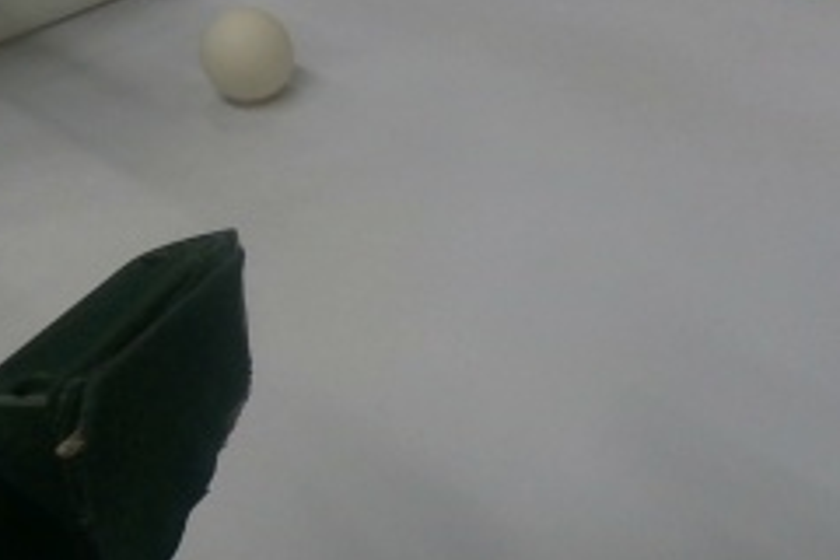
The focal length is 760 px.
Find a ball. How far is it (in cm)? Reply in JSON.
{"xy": [243, 50], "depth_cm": 31.5}
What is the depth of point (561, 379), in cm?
21.5
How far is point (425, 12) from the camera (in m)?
0.40
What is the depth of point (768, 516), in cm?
18.1
